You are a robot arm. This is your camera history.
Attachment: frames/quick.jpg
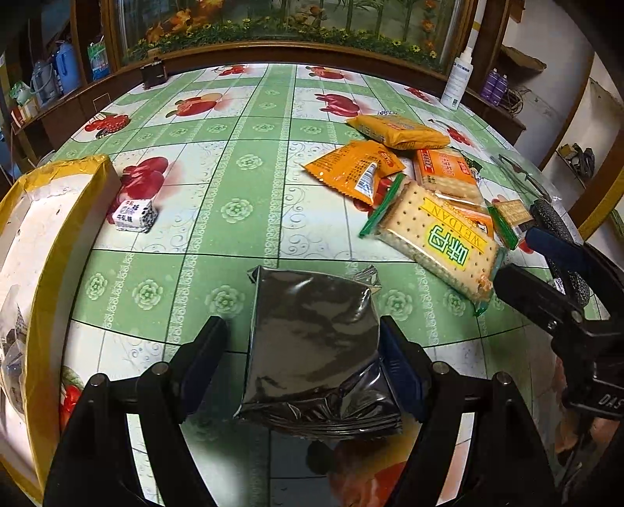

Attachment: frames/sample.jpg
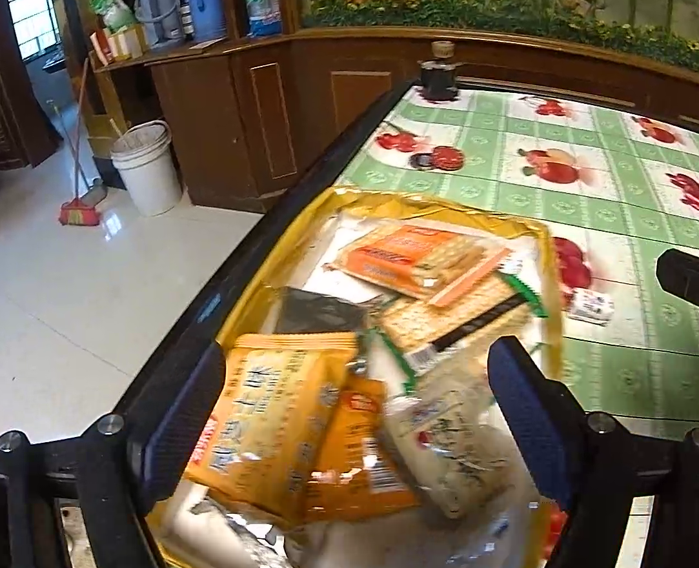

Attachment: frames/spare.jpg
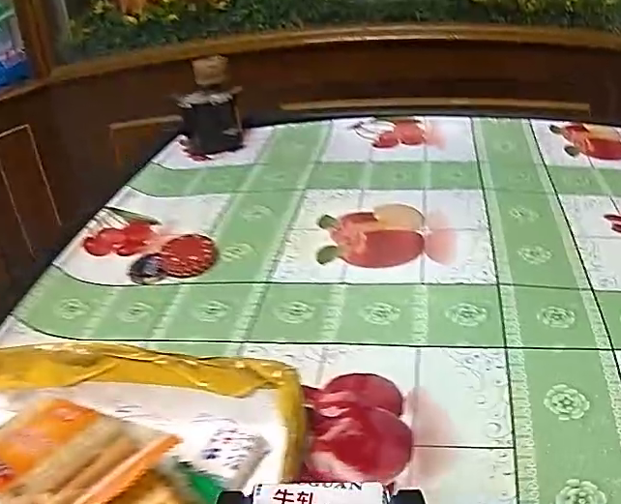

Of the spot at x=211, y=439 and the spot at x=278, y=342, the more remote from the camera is the spot at x=278, y=342.
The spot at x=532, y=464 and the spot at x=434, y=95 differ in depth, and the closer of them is the spot at x=532, y=464.
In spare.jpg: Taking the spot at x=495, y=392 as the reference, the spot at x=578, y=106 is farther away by 89.1 cm.
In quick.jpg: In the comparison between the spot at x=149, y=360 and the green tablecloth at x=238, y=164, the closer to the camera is the spot at x=149, y=360.
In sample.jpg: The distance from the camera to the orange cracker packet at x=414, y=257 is 24.5 cm.
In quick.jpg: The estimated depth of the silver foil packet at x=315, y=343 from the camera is 9.5 cm.
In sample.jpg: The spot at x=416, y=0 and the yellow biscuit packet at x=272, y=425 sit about 131.7 cm from each other.
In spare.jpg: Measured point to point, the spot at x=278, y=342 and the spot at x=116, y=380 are 9.1 cm apart.
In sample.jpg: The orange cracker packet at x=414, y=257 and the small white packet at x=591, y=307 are 13.7 cm apart.
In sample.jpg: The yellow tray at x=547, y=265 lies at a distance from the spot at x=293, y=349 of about 18.7 cm.
